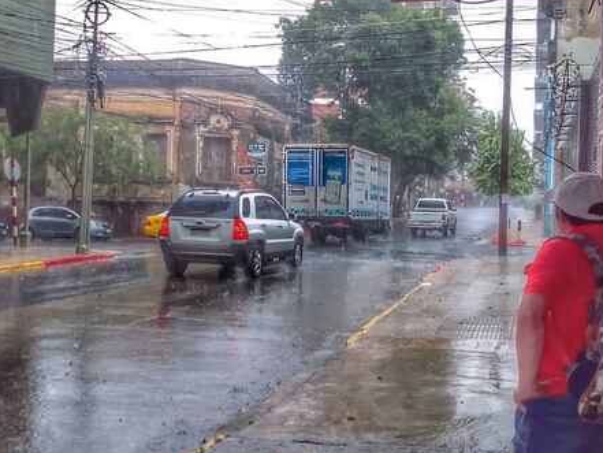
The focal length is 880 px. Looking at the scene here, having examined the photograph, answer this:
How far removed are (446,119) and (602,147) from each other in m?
42.5

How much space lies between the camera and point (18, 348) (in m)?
8.96

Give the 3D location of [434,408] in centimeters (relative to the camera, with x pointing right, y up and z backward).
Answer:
(95, -130, -630)

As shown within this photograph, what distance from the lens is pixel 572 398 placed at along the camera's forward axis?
2.99 m

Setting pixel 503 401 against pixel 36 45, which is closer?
pixel 503 401

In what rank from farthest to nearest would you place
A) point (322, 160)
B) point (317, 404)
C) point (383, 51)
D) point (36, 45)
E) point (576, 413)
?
point (383, 51)
point (322, 160)
point (36, 45)
point (317, 404)
point (576, 413)

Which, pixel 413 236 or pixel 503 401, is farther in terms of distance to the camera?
pixel 413 236

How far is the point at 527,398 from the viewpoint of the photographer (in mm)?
3045

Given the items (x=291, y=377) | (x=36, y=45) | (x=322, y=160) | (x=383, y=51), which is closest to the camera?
(x=291, y=377)

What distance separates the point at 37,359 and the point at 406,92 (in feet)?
131

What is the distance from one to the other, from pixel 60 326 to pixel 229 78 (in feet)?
118

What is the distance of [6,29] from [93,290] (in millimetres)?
8916

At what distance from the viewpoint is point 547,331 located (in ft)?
9.99

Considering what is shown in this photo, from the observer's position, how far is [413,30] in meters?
40.4

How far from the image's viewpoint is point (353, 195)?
30.6 metres

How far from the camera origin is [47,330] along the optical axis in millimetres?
10161

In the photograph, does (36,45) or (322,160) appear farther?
(322,160)

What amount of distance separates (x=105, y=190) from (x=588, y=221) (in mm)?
35685

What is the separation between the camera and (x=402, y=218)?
6219 cm

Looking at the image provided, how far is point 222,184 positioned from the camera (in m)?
44.5

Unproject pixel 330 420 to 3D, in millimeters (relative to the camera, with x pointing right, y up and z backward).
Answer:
(193, -1303, -5918)

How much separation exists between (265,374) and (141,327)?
9.67ft

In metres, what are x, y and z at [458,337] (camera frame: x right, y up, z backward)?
(1.72, -1.21, -9.61)
